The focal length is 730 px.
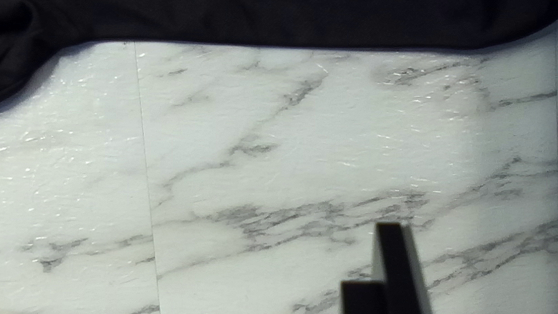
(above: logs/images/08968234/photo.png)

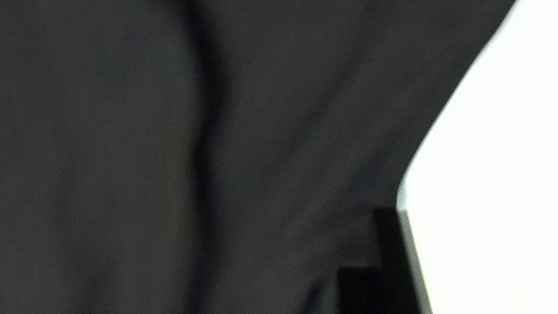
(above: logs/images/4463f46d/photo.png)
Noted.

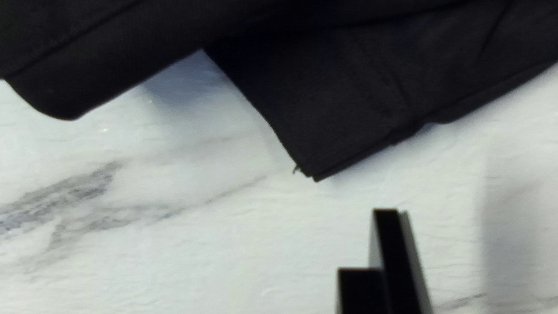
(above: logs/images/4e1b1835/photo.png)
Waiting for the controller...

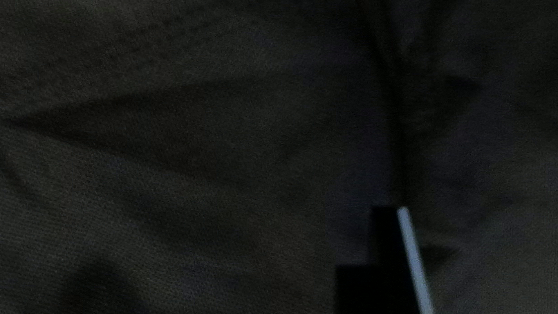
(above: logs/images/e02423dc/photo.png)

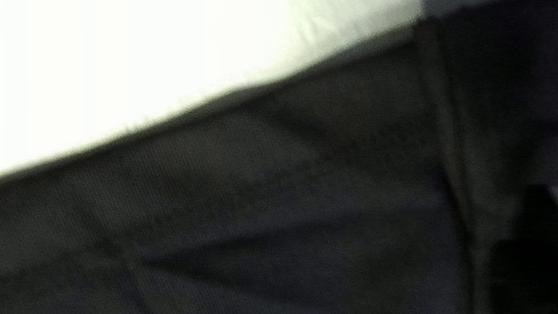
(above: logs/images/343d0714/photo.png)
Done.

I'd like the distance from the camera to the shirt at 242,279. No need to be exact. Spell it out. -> Seventeen centimetres.
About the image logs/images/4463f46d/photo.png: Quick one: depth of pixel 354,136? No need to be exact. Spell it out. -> Twenty-six centimetres.
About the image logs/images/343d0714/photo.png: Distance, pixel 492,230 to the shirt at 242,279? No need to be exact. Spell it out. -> Six centimetres.
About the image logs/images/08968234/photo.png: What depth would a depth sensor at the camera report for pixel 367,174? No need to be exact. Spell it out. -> Fifty-four centimetres.
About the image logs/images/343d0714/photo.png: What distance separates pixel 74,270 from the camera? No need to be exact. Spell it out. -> Sixteen centimetres.
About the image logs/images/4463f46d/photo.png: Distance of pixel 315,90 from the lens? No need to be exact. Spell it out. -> Twenty-five centimetres.
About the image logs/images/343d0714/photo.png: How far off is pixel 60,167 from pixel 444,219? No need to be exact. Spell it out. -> Nine centimetres.
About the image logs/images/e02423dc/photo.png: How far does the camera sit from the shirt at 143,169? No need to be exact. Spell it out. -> Fifteen centimetres.
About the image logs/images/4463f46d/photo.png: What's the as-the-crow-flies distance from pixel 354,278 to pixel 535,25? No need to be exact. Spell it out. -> Sixteen centimetres.
